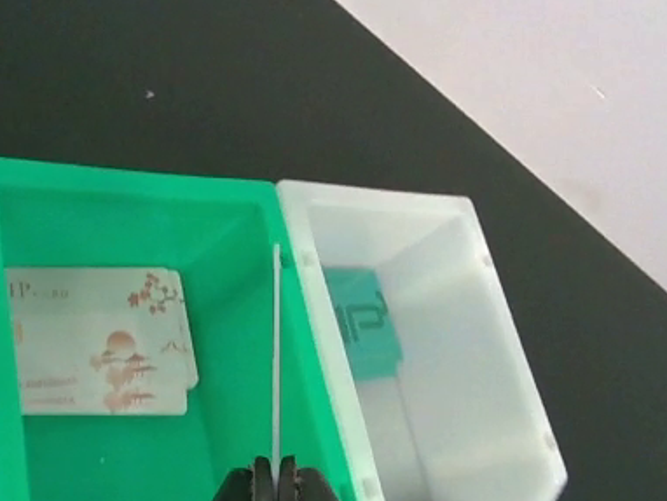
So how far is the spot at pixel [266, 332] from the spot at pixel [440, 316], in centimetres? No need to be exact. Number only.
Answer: 12
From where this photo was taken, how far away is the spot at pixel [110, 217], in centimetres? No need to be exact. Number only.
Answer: 25
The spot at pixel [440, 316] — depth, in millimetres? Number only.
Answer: 359
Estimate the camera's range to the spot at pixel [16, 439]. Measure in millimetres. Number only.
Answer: 178
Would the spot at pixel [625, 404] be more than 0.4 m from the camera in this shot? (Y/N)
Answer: Y
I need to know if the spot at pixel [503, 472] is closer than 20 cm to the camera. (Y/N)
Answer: N
